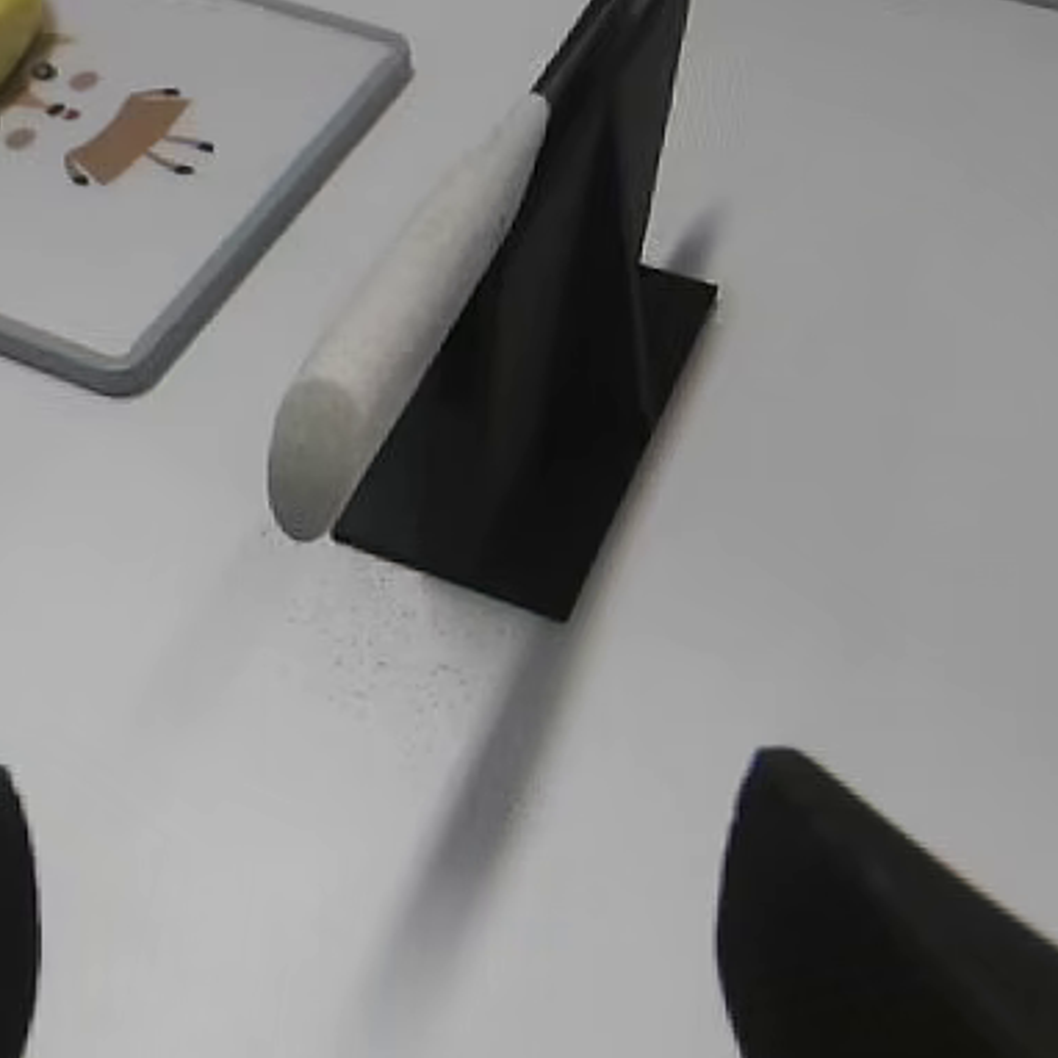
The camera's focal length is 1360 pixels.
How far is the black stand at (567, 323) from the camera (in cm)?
41.4
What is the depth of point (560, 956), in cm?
33.7
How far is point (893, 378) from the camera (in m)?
0.46
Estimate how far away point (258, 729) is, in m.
0.38
